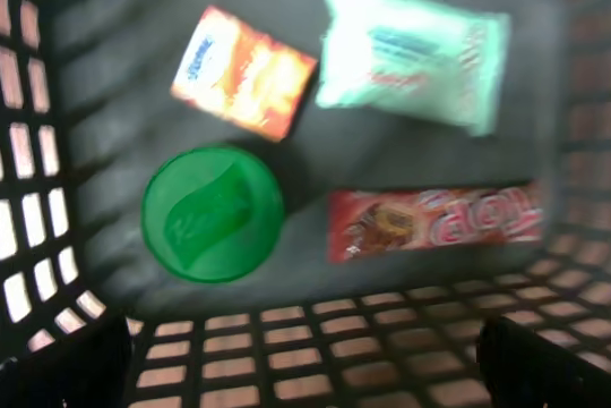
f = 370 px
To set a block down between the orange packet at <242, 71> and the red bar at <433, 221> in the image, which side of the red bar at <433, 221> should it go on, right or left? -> Left
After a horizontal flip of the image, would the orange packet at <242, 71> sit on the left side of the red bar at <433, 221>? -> No
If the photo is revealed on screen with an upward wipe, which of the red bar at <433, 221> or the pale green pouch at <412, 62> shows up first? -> The red bar
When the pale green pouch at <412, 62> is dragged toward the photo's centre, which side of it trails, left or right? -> Right
